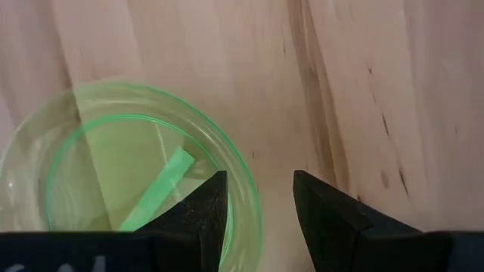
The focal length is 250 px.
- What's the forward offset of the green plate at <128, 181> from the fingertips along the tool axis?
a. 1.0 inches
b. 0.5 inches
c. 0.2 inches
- a.
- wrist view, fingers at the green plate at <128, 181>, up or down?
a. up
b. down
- b.
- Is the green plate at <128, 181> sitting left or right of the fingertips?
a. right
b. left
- b.
